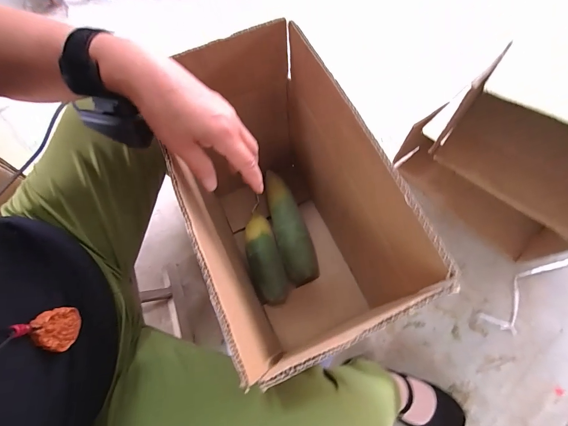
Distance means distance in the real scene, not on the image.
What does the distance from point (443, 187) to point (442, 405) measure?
1.522 feet

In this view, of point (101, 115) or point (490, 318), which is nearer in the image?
point (101, 115)

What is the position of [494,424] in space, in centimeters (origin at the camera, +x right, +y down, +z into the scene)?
(41.0, 41.4, 60.8)

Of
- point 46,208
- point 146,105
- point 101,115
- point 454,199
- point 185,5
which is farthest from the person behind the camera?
point 185,5

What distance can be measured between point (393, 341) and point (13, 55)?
738 mm

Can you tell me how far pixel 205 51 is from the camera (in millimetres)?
362

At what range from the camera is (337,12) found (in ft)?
4.447

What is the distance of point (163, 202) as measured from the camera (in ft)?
2.690

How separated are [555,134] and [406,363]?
52.2 cm

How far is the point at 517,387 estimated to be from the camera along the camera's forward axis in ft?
2.069

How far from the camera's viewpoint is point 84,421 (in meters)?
0.325

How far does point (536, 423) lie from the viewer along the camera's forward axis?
23.99 inches

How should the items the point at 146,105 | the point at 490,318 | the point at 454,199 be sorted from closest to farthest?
the point at 146,105 → the point at 490,318 → the point at 454,199

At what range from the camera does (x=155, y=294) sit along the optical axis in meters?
0.672

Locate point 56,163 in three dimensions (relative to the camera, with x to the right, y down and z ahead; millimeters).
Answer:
(-295, -64, 404)

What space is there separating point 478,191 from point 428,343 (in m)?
0.360

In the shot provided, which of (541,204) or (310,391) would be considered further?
(541,204)

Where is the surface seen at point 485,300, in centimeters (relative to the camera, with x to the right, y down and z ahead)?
(44.6, 19.5, 69.0)

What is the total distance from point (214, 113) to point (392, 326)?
0.599 metres

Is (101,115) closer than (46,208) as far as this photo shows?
Yes

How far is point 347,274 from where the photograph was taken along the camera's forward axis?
0.604 metres

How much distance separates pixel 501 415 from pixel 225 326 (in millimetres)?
673

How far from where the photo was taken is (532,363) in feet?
2.106
